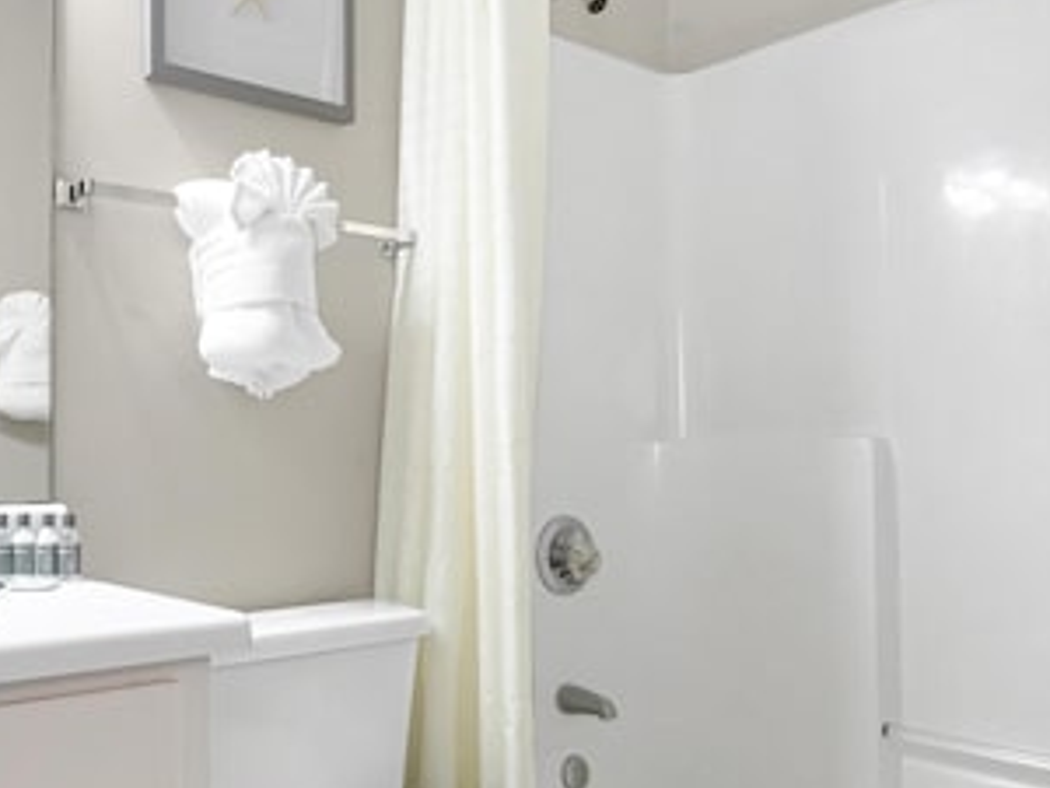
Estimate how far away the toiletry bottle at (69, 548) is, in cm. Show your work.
Endpoints: (65, 507), (65, 580)
Real size: about 10.8 cm
Size in the image = 580 - 507 = 73 px
Focal length: about 1060 px
Depth = focal length * real size / size in the image = 1060 * 10.8 / 73 = 156.8 cm
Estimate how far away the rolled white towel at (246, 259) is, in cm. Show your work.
Endpoints: (243, 153), (284, 392)
Real size: about 37.9 cm
Size in the image = sqrt((284 - 243)^2 + (392 - 153)^2) = 242 px
Depth = focal length * real size / size in the image = 1060 * 37.9 / 242 = 166.0 cm
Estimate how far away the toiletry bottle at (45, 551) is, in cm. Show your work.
Endpoints: (47, 510), (47, 583)
Real size: about 10.6 cm
Size in the image = 583 - 510 = 73 px
Depth = focal length * real size / size in the image = 1060 * 10.6 / 73 = 153.9 cm
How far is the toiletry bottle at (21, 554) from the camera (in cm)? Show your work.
Endpoints: (23, 511), (23, 587)
Real size: about 11.1 cm
Size in the image = 587 - 511 = 76 px
Depth = focal length * real size / size in the image = 1060 * 11.1 / 76 = 154.8 cm
